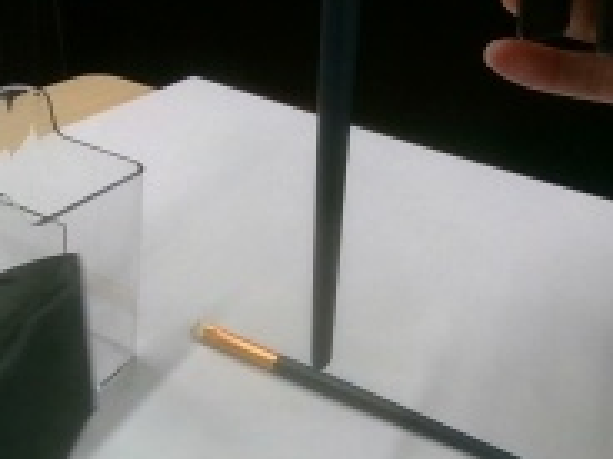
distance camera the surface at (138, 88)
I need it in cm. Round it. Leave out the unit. 62
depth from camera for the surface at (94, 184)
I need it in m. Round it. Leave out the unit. 0.26
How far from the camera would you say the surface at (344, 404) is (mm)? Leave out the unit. 285
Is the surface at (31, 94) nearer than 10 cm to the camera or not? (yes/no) no
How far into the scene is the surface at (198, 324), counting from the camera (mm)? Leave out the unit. 308
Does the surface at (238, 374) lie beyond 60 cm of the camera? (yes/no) no
